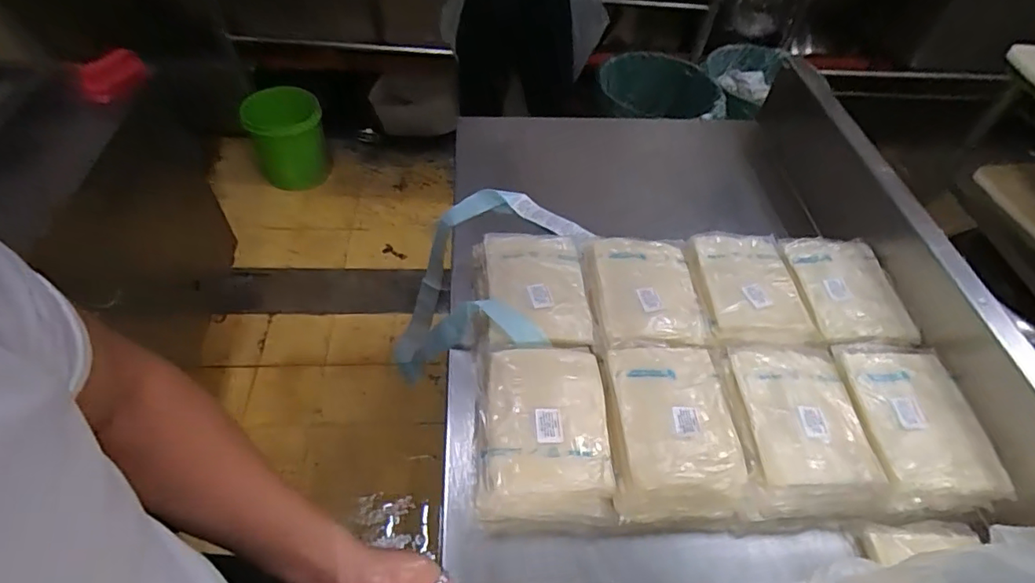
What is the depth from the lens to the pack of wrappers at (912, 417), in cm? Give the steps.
Opposite edges: (831, 347), (1014, 497)
Real size across the line of sight ≈ 29.4 cm
Size in pixels = √((1014 - 831)² + (497 - 347)²) = 237 px
Focal length ≈ 520 px
Distance = focal length · real size / size in pixels = 520 · 29.4 / 237 = 64.5 cm
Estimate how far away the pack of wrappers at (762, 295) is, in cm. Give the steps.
Opposite edges: (687, 242), (820, 341)
Real size across the line of sight ≈ 23.9 cm
Size in pixels = √((820 - 687)² + (341 - 242)²) = 166 px
Distance = focal length · real size / size in pixels = 520 · 23.9 / 166 = 74.9 cm
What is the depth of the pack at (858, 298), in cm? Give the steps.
Opposite edges: (778, 242), (921, 343)
Real size across the line of sight ≈ 25.5 cm
Size in pixels = √((921 - 778)² + (343 - 242)²) = 175 px
Distance = focal length · real size / size in pixels = 520 · 25.5 / 175 = 75.8 cm
